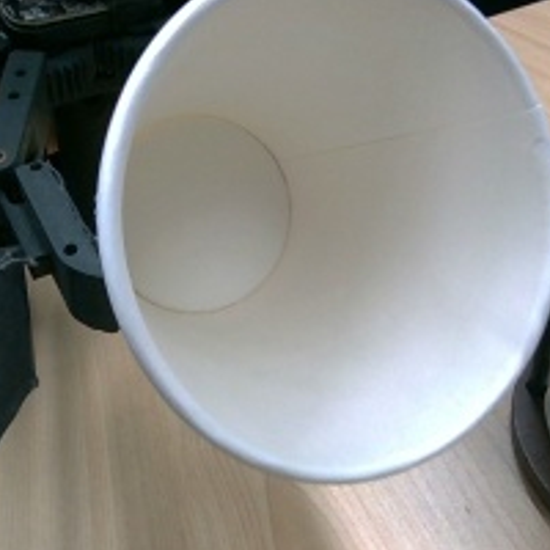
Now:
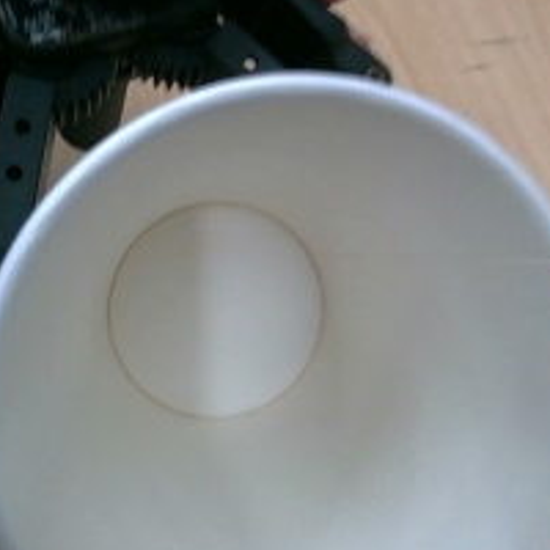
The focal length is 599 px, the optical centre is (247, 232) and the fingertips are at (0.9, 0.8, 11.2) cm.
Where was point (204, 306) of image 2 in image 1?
[191, 218]
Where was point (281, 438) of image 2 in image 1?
[269, 315]
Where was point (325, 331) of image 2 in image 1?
[293, 227]
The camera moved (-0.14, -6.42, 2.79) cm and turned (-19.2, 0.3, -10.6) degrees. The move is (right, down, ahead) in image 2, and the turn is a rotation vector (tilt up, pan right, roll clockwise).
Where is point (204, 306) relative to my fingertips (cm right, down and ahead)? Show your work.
In image 1: (191, 218)
Lens distortion: small
Without the rotation = (191, 218) rotated by (19.2, -0.3, 10.6) degrees = (207, -3)
Disparity in y = -3 − 306 = -309 px
Pixels from centre = -3 − 232 = -235 px
Depth = (focal length × move down − pixels from centre × move ahead) ÷ disparity = (599 × (-6.42) − (-235) × 2.79) ÷ (-309) = (-3845.58 − (-655.65)) ÷ (-309) = -3189.93 ÷ (-309) = 10.3 cm
Right of the camera = (x − centre x) × depth ÷ focal length = (204 − 247) × 10.3 ÷ 599 = -0.7 cm
Down from the camera = (y − centre y) × depth ÷ focal length = (306 − 232) × 10.3 ÷ 599 = 1.3 cm
From the fingertips = (right, down, depth) − fingertips = (-0.7, 1.3, 10.3) − (0.9, 0.8, 11.2) = (-1.6, 0.5, -0.9) cm
Would closing now pinch that exact spot? yes
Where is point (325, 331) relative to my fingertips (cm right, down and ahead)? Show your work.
In image 1: (293, 227)
Lens distortion: small
Without the rotation = (293, 227) rotated by (19.2, -0.3, 10.6) degrees = (312, 28)
Disparity in y = 28 − 331 = -303 px
Pixels from centre = 28 − 232 = -204 px
Depth = (focal length × move down − pixels from centre × move ahead) ÷ disparity = (599 × (-6.42) − (-204) × 2.79) ÷ (-303) = (-3845.58 − (-569.16)) ÷ (-303) = -3276.42 ÷ (-303) = 10.8 cm
Right of the camera = (x − centre x) × depth ÷ focal length = (325 − 247) × 10.8 ÷ 599 = 1.4 cm
Down from the camera = (y − centre y) × depth ÷ focal length = (331 − 232) × 10.8 ÷ 599 = 1.8 cm
From the fingertips = (right, down, depth) − fingertips = (1.4, 1.8, 10.8) − (0.9, 0.8, 11.2) = (0.5, 1.0, -0.4) cm
Would closing now pinch that exact spot? yes
